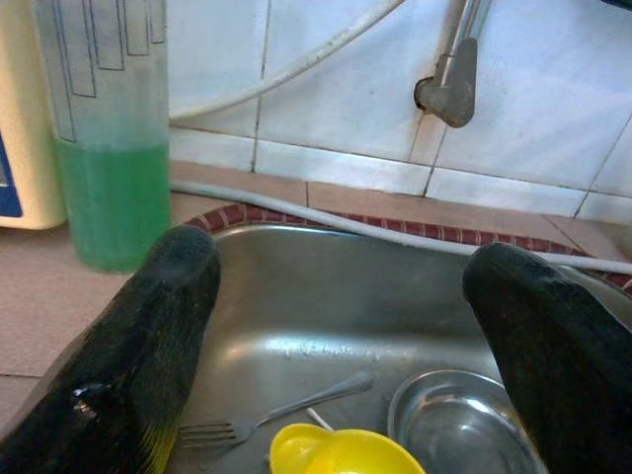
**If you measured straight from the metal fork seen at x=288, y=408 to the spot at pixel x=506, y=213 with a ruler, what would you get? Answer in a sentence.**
distance from the metal fork seen at x=288, y=408 to the spot at pixel x=506, y=213 is roughly 31.1 cm

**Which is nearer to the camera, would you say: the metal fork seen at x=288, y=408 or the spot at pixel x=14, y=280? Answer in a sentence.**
Of the metal fork seen at x=288, y=408 and the spot at pixel x=14, y=280, the camera is closer to the spot at pixel x=14, y=280.

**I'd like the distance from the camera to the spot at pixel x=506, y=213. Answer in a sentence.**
The camera sees the spot at pixel x=506, y=213 at a depth of 44.6 cm.

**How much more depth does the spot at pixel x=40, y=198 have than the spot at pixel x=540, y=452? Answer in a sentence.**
The front-to-back separation from the spot at pixel x=540, y=452 back to the spot at pixel x=40, y=198 is 15.6 cm.

